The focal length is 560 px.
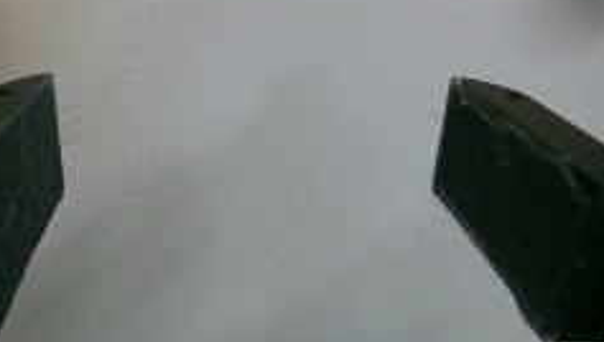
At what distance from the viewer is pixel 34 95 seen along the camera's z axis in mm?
89

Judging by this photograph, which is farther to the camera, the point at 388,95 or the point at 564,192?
the point at 388,95

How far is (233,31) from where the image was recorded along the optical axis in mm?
161

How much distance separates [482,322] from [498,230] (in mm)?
64

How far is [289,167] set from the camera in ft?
0.50

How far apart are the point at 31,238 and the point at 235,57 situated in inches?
3.44

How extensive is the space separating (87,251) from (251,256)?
0.04m

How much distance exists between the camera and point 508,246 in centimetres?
9.5

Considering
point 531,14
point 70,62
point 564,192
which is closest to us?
point 564,192

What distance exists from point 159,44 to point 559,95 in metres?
0.13

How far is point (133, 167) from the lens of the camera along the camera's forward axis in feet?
0.46

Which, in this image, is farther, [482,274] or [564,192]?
[482,274]

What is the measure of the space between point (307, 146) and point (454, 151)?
5.5 centimetres

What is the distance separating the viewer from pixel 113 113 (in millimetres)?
142

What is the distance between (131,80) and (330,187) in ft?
0.20

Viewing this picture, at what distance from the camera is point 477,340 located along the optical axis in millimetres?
150

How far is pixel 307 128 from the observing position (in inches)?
6.19

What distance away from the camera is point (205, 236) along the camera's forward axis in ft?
0.45

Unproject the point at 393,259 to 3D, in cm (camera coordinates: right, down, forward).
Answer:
(2.3, 2.2, 15.1)

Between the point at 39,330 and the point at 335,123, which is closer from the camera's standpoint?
the point at 39,330

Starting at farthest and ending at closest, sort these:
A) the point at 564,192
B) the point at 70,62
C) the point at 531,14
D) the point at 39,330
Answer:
the point at 531,14, the point at 70,62, the point at 39,330, the point at 564,192

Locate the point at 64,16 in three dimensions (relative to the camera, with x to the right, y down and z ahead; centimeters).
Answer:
(-6.7, -4.4, 14.7)

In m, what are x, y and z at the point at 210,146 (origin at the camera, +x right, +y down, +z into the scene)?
(-0.025, -0.007, 0.147)
